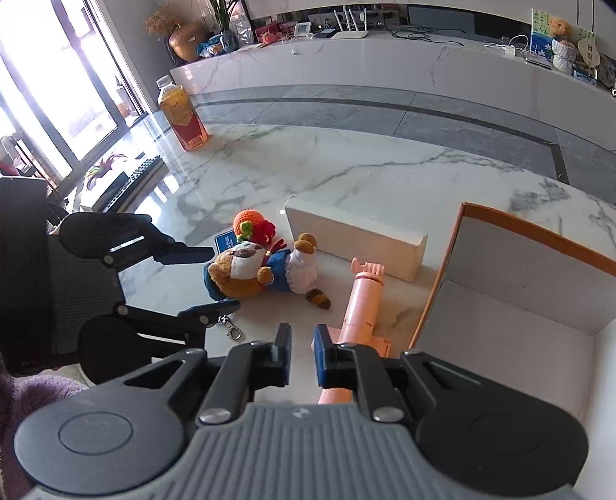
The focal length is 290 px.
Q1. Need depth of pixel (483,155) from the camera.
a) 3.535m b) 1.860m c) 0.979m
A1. c

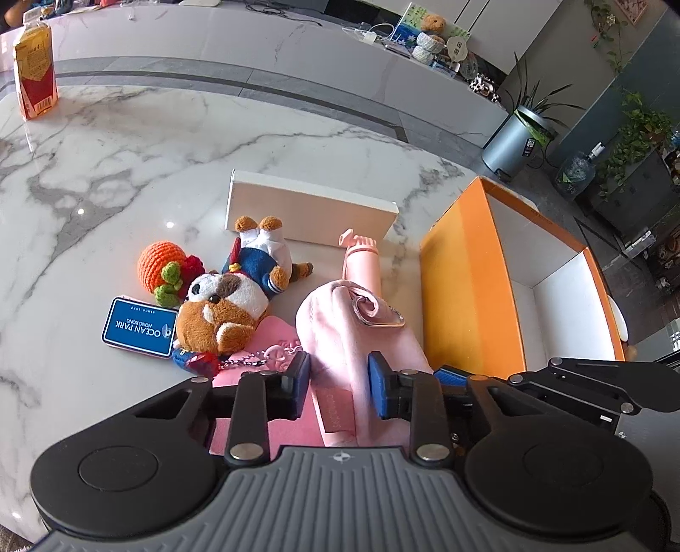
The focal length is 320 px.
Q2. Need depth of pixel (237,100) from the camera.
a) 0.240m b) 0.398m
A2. b

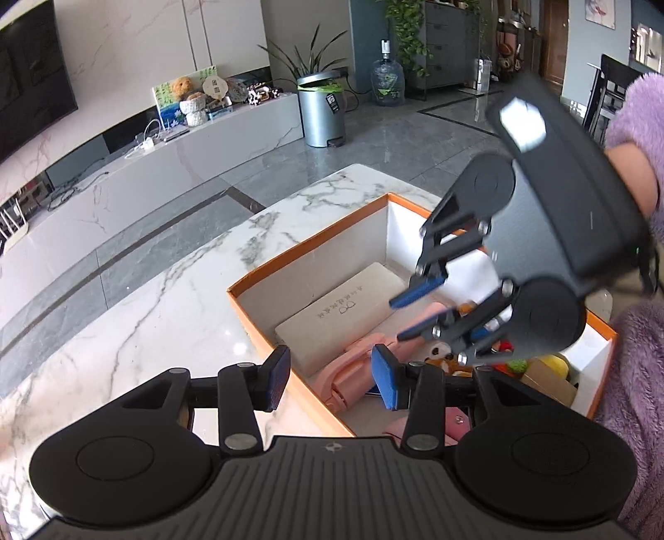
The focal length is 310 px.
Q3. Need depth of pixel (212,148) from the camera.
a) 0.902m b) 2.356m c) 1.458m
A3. c

